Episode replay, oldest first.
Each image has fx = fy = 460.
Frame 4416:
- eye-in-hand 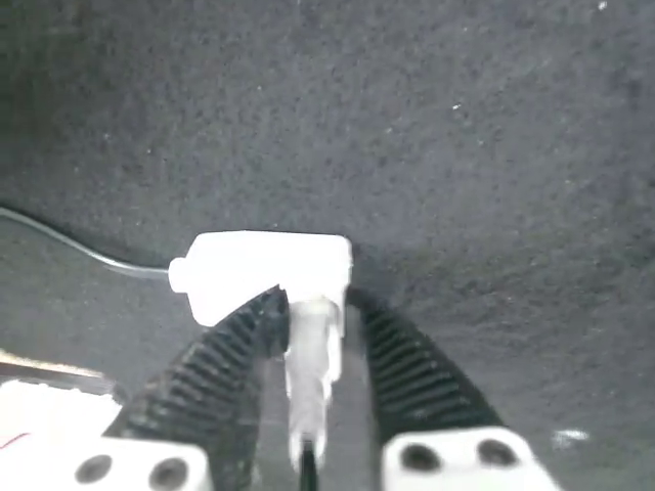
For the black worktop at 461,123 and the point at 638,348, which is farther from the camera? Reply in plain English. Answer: The point at 638,348 is the more distant one.
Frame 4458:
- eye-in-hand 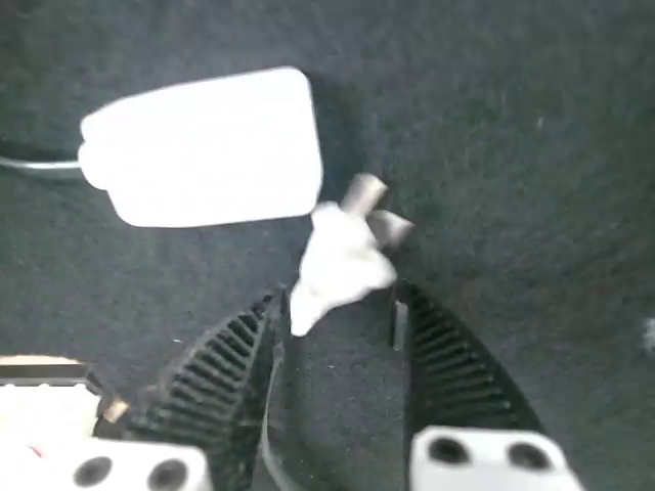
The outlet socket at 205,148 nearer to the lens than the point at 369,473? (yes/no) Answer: yes
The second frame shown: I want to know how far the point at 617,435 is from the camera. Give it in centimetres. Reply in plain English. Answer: I'd estimate 15.6 centimetres.
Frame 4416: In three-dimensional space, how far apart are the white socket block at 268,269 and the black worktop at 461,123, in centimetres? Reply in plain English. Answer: Estimated: 6.8 centimetres.
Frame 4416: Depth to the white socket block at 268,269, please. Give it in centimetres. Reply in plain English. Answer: Somewhere near 13.9 centimetres.
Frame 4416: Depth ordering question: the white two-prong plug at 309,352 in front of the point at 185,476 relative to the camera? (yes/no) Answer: no
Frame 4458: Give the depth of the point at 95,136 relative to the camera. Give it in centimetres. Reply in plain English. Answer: I'd estimate 10.2 centimetres.
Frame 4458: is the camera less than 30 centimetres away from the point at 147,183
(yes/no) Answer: yes
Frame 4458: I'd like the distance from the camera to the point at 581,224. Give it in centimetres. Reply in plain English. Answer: It's 11.9 centimetres away.
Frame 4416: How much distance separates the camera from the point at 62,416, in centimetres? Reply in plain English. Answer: Maybe 20.5 centimetres.
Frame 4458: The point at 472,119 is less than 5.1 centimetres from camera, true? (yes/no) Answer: no
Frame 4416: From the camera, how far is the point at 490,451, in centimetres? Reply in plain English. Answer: The point at 490,451 sits about 7.7 centimetres away.
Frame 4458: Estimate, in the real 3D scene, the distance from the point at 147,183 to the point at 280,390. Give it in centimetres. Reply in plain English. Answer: Close to 8.8 centimetres.
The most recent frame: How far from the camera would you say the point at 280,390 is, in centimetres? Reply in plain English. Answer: It's 15.9 centimetres away.
